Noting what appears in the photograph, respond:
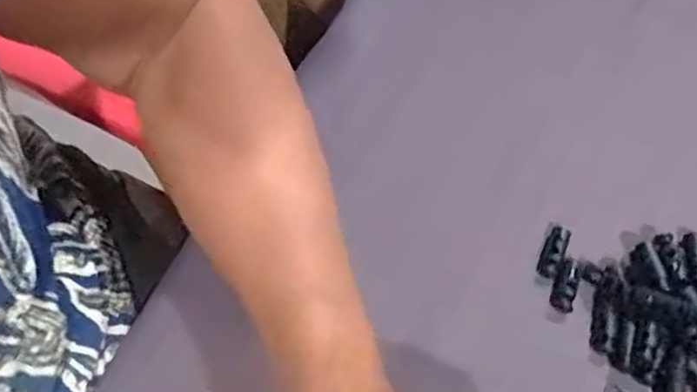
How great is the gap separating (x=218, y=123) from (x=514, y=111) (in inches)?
7.54

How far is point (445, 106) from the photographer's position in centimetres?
42.2

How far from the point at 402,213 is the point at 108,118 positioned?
0.770 feet

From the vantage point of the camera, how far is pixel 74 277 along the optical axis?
322 mm

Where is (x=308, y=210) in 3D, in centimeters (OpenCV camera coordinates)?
(-1.6, 0.6, 27.5)

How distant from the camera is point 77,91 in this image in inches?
15.13

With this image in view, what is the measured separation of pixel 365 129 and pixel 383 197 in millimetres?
66

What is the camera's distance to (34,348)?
11.35 inches

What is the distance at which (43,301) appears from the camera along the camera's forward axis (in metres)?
0.29

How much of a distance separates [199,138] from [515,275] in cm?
31.3

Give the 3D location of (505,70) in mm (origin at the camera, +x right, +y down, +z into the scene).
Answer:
(86, -69, 365)

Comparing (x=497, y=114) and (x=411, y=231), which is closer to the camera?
(x=497, y=114)

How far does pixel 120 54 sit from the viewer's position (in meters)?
0.31

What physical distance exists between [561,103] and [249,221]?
0.20m

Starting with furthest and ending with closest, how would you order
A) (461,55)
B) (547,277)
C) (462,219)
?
(462,219)
(461,55)
(547,277)

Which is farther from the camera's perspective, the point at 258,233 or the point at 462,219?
the point at 462,219

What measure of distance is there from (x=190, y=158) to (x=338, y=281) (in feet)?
0.29

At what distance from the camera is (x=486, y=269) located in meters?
0.53

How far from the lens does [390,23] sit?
15.17 inches

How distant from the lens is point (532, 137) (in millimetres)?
413

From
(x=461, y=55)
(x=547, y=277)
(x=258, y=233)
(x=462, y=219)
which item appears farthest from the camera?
(x=462, y=219)

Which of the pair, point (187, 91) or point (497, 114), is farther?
point (497, 114)

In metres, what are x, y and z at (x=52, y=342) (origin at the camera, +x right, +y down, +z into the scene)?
(-0.127, 0.063, 0.293)
